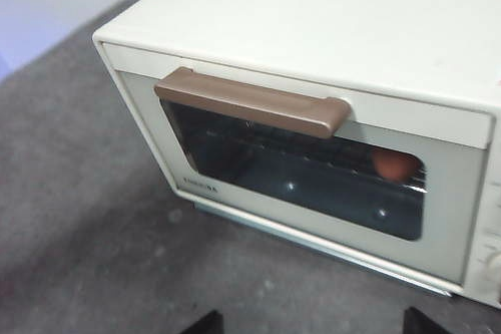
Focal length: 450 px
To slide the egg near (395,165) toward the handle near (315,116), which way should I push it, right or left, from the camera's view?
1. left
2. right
1.

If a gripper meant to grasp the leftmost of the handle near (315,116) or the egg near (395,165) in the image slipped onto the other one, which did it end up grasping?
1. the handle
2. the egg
2.

